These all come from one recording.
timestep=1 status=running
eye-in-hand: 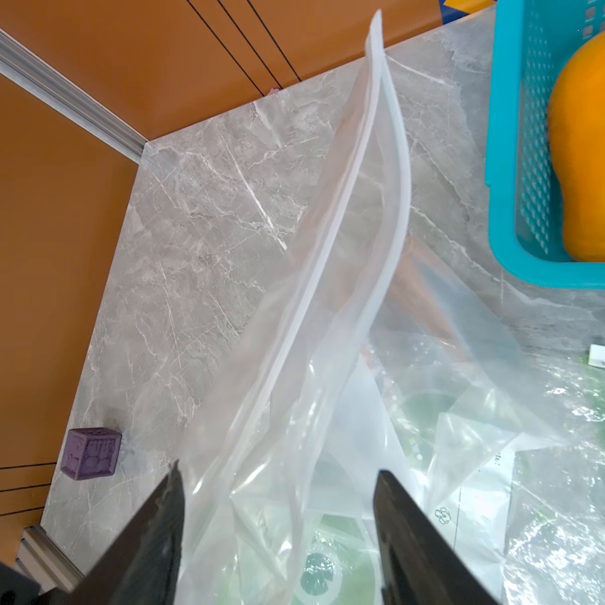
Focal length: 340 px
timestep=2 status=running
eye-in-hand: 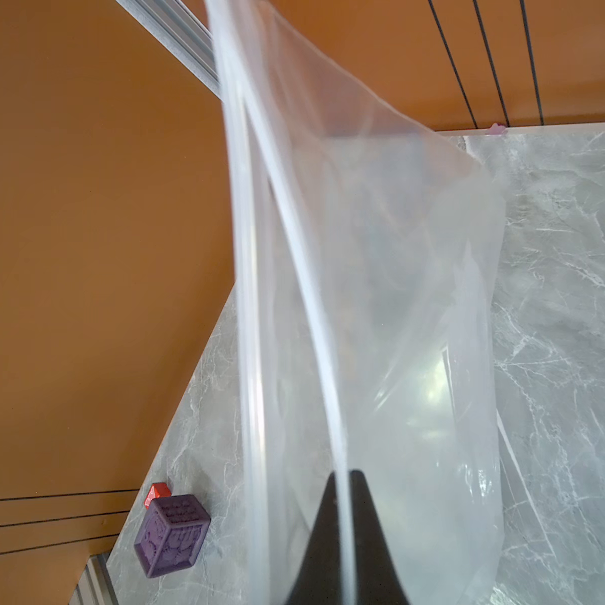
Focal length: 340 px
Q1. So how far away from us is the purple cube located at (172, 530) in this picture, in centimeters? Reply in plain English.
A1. Maybe 38.7 centimetres.

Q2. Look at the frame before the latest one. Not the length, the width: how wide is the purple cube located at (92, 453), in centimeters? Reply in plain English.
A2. Roughly 7.8 centimetres.

